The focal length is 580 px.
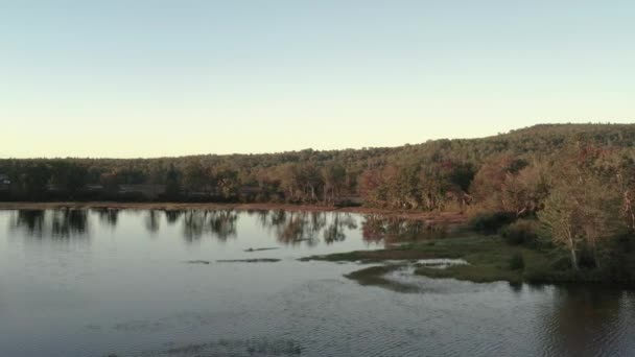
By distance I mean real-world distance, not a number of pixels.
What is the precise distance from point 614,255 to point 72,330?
4319 cm

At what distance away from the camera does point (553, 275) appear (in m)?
50.0

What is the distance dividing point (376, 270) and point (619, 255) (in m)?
21.2

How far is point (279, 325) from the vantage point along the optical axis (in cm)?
3688

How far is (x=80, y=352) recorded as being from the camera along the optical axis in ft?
103

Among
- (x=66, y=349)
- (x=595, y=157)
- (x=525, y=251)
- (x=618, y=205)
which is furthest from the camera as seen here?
(x=595, y=157)

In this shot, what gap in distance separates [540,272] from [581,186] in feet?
29.0

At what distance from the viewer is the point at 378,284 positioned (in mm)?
49219

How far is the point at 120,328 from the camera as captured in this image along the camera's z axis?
35.6 metres

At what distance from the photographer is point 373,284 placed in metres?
49.2

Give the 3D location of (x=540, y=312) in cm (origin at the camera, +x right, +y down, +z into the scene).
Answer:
(1530, 921, 4012)

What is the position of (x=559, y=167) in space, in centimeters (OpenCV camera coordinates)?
(3302, -150, 7988)

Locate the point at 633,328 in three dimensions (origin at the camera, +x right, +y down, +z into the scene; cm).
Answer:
(1979, 939, 3662)

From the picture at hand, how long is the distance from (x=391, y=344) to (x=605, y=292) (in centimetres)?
2186

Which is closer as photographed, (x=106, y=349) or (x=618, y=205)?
(x=106, y=349)

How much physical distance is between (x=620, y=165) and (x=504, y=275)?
2804 centimetres

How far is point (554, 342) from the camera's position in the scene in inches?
1342

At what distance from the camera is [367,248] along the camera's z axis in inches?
2800

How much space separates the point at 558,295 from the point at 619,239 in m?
12.4

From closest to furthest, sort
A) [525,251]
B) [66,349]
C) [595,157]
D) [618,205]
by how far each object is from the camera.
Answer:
[66,349], [618,205], [525,251], [595,157]

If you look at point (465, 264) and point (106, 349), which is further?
point (465, 264)

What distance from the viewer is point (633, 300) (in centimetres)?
4312

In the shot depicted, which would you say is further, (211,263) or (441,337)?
(211,263)
